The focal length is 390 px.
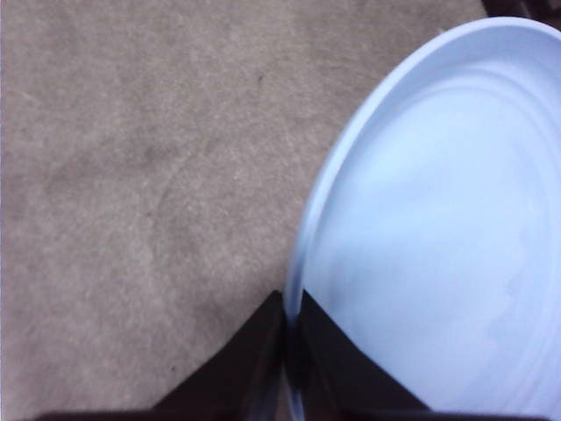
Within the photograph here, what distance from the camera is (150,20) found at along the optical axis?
18.4 cm

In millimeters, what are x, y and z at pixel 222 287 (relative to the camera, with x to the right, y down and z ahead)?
(-28, 34, 172)

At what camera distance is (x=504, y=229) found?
0.519 feet

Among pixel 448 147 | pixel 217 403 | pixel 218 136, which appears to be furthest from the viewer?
pixel 218 136

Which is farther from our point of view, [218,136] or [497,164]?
[218,136]

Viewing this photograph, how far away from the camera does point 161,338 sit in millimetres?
160

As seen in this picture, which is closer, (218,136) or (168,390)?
(168,390)

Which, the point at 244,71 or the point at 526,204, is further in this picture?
the point at 244,71

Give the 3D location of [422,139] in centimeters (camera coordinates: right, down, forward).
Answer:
(4.5, -2.3, 13.2)

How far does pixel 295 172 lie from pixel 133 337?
10.2 centimetres

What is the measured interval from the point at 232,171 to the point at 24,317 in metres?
0.099

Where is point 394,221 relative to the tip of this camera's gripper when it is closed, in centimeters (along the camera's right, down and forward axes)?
(3.6, -2.5, 1.2)

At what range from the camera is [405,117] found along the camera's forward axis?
127 mm

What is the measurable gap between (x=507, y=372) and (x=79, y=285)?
0.178 meters

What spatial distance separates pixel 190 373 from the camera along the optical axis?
16.2 centimetres

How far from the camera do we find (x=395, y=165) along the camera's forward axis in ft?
0.426

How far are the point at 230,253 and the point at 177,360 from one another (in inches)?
1.88

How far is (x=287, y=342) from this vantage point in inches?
4.14

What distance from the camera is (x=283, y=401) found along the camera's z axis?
0.552ft

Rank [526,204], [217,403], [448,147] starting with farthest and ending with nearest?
[526,204] → [448,147] → [217,403]

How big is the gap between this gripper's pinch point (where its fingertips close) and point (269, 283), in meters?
0.057

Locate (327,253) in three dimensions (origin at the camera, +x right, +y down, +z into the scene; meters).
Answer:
(0.012, 0.014, 0.122)

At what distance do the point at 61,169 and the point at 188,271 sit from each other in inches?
2.55

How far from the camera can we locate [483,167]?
0.485ft

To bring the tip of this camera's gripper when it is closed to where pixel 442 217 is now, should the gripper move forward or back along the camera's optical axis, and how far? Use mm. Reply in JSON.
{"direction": "forward", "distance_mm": 21}

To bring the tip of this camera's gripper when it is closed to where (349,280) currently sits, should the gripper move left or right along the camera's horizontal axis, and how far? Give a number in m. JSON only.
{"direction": "right", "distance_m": 0.019}
